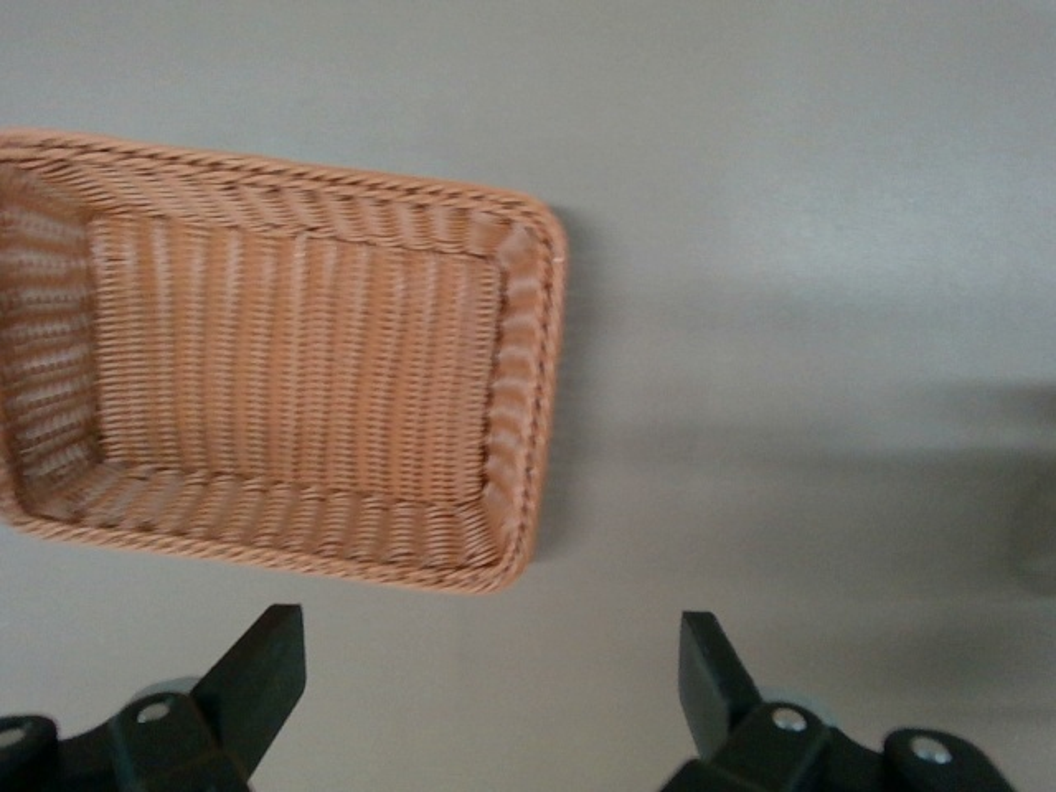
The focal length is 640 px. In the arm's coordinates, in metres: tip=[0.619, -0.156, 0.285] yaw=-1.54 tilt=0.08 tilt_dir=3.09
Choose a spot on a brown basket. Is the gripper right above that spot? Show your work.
Brown basket: pixel (273, 363)
Where the gripper would land: (518, 445)
Gap right in the picture ≈ -0.167 m
Gap up in the picture ≈ 0.046 m
Picture right, in the arm's axes = (cos(yaw), sin(yaw)) = (cos(-1.54), sin(-1.54)) = (0.031, -1.000)
Picture up, in the arm's axes = (-sin(yaw), cos(yaw)) = (1.000, 0.031)
Move = gap right × picture right + gap up × picture up = -0.167 × (0.031, -1.000) + 0.046 × (1.000, 0.031) = (0.041, 0.168) m
Goal = tip + move = (0.619, -0.156) + (0.041, 0.168) = (0.660, 0.012) m
Length of the move = √(0.041² + 0.168²) = 0.173 m
Lined up (within 0.02 m)? 0.173 ≥ 0.02, so no
